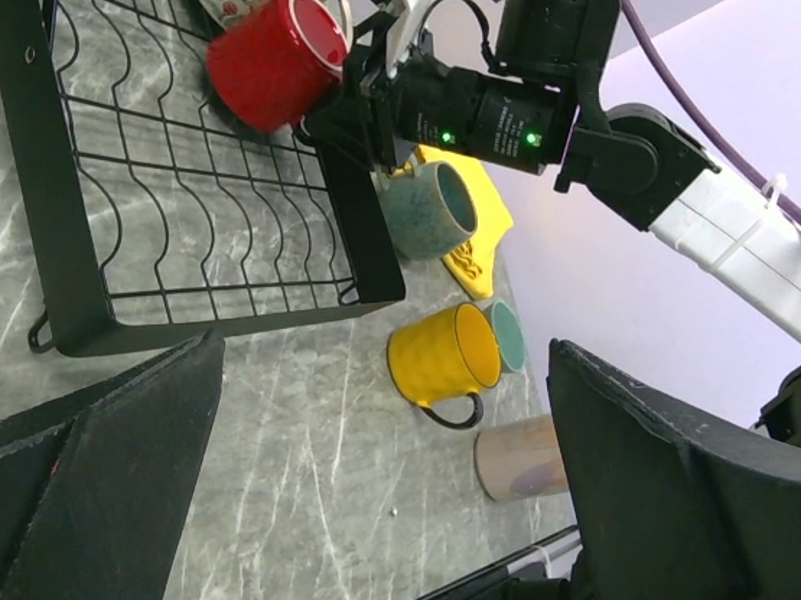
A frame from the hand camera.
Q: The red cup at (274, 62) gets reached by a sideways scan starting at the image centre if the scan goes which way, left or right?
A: left
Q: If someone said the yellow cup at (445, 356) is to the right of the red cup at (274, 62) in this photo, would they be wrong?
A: no
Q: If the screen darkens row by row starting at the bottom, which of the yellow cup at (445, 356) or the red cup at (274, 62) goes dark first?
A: the yellow cup
